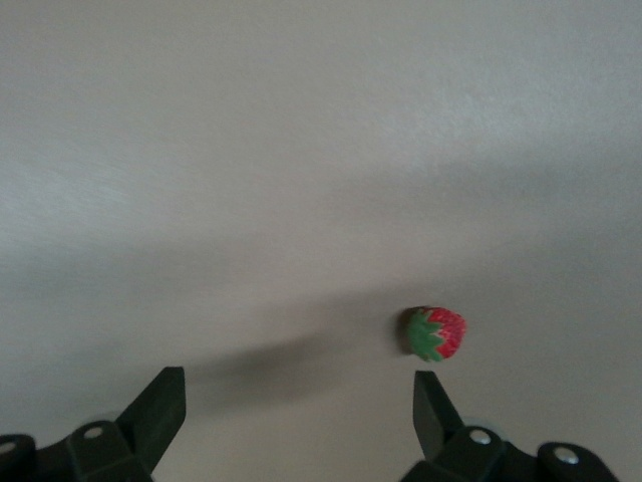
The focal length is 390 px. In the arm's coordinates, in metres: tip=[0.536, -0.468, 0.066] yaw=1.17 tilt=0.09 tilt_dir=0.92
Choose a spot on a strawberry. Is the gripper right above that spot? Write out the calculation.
Strawberry: at (435, 328)
Spot straight below the gripper: (297, 335)
Error right in the image ≈ 0.078 m
Error up in the image ≈ 0.009 m
Image right, in the arm's axes = (cos(yaw), sin(yaw)) = (cos(1.17), sin(1.17)) = (0.390, 0.921)
Image up, in the arm's axes = (-sin(yaw), cos(yaw)) = (-0.921, 0.390)
Move = error right · image right + error up · image up = 0.078 · (0.390, 0.921) + 0.009 · (-0.921, 0.390) = (0.022, 0.075) m
Goal = tip + move = (0.536, -0.468) + (0.022, 0.075) = (0.558, -0.393) m
Distance to move = √(0.022² + 0.075²) = 0.078 m
Lined up (within 0.02 m)? 0.078 ≥ 0.02, so no
